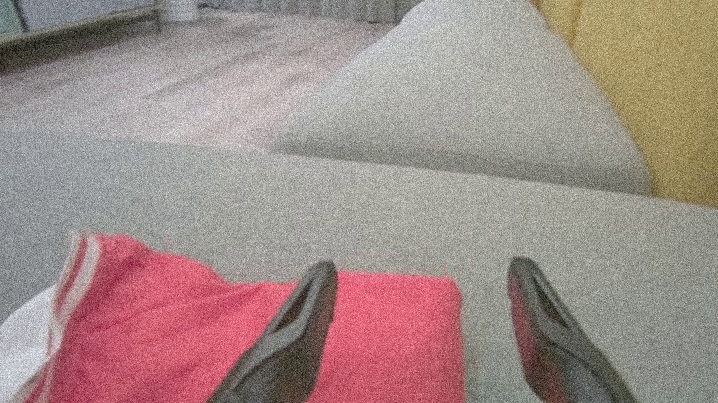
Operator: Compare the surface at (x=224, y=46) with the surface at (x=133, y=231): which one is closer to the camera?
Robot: the surface at (x=133, y=231)
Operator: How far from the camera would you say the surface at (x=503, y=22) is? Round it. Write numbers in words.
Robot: one hundred thirty-eight centimetres
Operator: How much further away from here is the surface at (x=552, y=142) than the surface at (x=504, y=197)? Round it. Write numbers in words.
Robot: nineteen centimetres
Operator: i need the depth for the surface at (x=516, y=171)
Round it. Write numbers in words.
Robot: fifty-six centimetres
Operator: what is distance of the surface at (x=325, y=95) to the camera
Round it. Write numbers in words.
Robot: seventy-three centimetres
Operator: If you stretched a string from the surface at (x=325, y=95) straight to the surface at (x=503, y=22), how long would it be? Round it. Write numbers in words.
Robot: ninety-three centimetres
